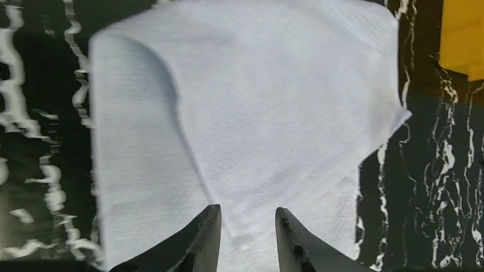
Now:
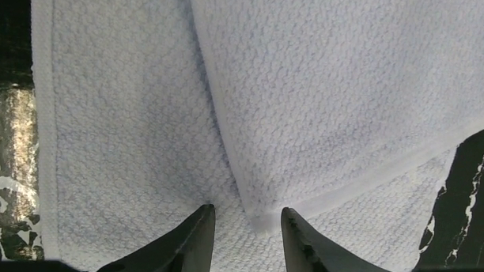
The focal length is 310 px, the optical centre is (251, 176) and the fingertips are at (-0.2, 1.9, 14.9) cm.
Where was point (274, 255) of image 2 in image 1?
[255, 262]
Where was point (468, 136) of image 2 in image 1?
[363, 159]
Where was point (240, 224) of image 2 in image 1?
[227, 243]
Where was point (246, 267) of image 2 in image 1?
out of view
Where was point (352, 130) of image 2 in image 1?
[285, 170]
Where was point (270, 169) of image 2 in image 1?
[240, 204]
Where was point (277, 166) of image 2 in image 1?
[243, 201]
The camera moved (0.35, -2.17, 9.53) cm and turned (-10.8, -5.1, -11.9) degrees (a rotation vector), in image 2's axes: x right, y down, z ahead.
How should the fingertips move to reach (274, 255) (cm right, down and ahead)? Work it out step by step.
In image 1: (255, 262)
Lens distortion: small
Corrected for the turn = (255, 262) rotated by (10.8, 5.1, 11.9) degrees = (271, 204)
Parallax in y = 204 − 255 = -51 px
Pixels from centre = 204 − 176 = 28 px
Depth = (focal length × move down − pixels from centre × move ahead) ÷ parallax = (310 × (-2.17) − 28 × 9.53) ÷ (-51) = (-672.7 − 266.84) ÷ (-51) = -939.54 ÷ (-51) = 18.4 cm
Right of the camera = (x − centre x) × depth ÷ focal length = (274 − 251) × 18.4 ÷ 310 = 1.4 cm
Down from the camera = (y − centre y) × depth ÷ focal length = (255 − 176) × 18.4 ÷ 310 = 4.7 cm
From the fingertips = (right, down, depth) − fingertips = (1.4, 4.7, 18.4) − (-0.2, 1.9, 14.9) = (1.6, 2.8, 3.5) cm
Between the fingers? no
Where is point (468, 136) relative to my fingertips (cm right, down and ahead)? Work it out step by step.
In image 1: (363, 159)
Lens distortion: small
Corrected for the turn = (363, 159) rotated by (10.8, 5.1, 11.9) degrees = (406, 126)
Parallax in x = 406 − 468 = -62 px
Pixels from centre = 406 − 251 = 155 px
Depth = (focal length × move right − pixels from centre × move ahead) ÷ parallax = (310 × 0.35 − 155 × 9.53) ÷ (-62) = (108.5 − 1477.15) ÷ (-62) = -1368.65 ÷ (-62) = 22.1 cm
Right of the camera ≈ 15.7 cm
Down from the camera ≈ -2.9 cm
From the fingertips = (right, down, depth) − fingertips = (15.7, -2.9, 22.1) − (-0.2, 1.9, 14.9) = (15.9, -4.8, 7.2) cm
Between the fingers? no
